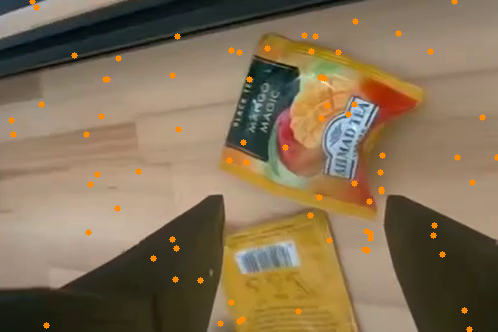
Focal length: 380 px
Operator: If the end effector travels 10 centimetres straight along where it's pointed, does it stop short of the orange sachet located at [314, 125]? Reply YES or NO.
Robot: NO
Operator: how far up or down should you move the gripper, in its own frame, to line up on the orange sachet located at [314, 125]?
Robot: Up by 0.9 centimetres
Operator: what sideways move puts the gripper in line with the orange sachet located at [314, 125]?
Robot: Right by 0.6 centimetres
